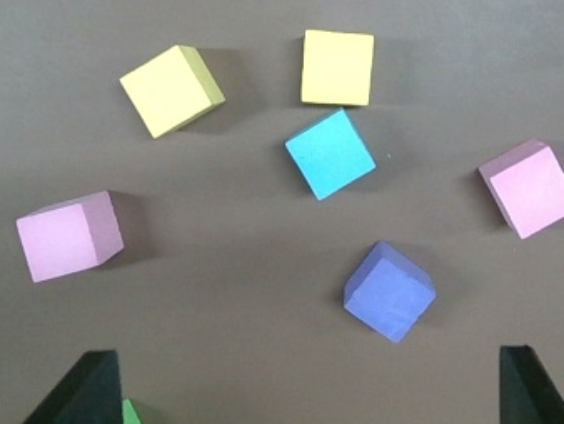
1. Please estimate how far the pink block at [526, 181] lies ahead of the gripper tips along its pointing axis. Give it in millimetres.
Roughly 394 millimetres ahead of the tips.
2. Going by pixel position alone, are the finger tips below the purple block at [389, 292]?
Yes.
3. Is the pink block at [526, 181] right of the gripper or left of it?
Pretty sure it's right.
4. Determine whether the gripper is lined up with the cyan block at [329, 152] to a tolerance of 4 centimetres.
yes
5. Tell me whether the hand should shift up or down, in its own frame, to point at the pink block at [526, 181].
To aim directly at the pink block at [526, 181], the end effector must shift, in its own frame, down.
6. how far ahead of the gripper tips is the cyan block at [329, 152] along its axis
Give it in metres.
Something like 0.398 metres.
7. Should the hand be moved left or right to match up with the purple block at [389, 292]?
Right, as far as I can tell.
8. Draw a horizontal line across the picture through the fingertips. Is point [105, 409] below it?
Yes.
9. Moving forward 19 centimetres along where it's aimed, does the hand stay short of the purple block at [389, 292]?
yes
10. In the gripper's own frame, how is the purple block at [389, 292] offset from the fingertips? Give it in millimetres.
It's 46 millimetres to the right, 139 millimetres down and 396 millimetres forward.
